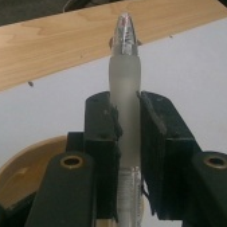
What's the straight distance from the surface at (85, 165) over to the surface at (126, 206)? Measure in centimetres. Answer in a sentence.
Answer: It comes to 2.5 centimeters.
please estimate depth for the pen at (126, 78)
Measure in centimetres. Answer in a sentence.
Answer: I'd estimate 10.8 centimeters.
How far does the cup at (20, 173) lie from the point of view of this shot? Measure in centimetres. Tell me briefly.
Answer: About 14.6 centimeters from the camera.
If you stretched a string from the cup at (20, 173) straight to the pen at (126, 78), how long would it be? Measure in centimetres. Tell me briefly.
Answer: Roughly 7.8 centimeters in a straight line.
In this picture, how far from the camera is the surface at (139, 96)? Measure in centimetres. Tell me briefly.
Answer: Looks like 10.5 centimeters.
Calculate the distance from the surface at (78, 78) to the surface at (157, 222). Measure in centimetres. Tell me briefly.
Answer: ~14.8 centimeters
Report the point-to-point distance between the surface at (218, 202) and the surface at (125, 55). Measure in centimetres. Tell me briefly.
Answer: approx 6.9 centimeters
